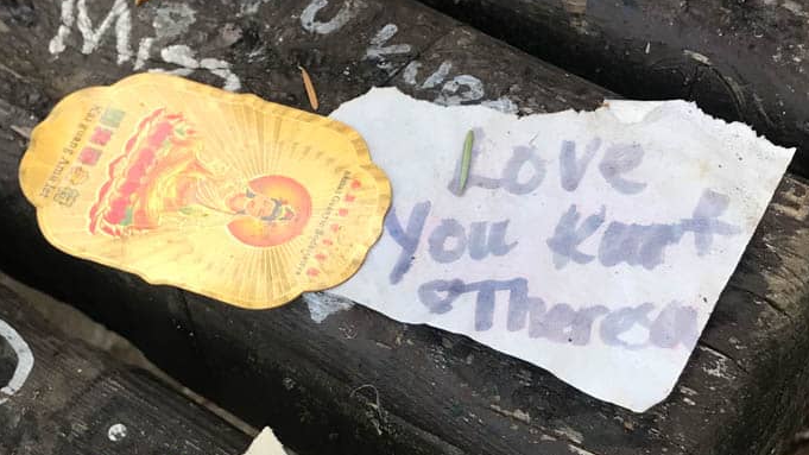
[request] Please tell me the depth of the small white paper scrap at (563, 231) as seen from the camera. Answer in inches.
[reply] 13.8
